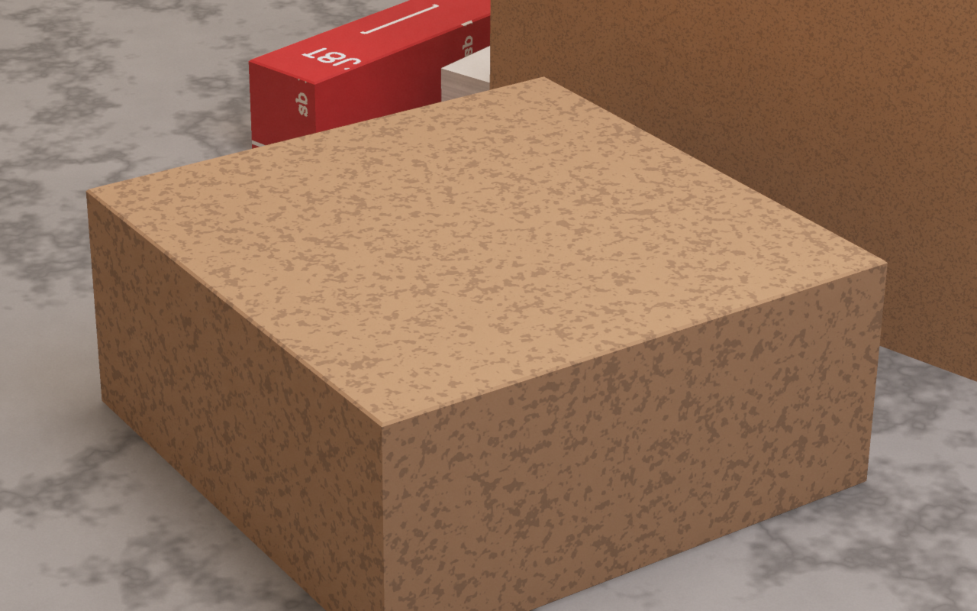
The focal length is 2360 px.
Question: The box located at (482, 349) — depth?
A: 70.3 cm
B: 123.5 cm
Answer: A: 70.3 cm

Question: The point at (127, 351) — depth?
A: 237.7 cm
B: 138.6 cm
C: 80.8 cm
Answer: C: 80.8 cm

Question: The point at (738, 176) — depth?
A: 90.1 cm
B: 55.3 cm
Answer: A: 90.1 cm

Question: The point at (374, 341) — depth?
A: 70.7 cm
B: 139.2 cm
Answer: A: 70.7 cm

